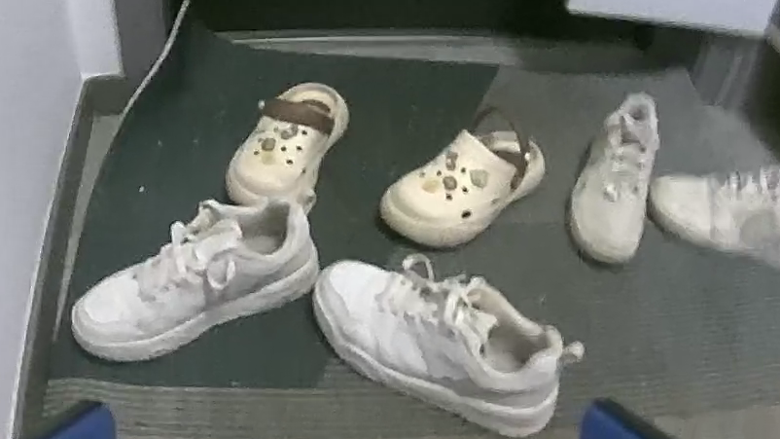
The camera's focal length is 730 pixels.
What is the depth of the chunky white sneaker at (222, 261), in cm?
79.3
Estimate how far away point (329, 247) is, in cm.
88.0
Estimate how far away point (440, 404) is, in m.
0.729
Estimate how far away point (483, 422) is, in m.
0.716
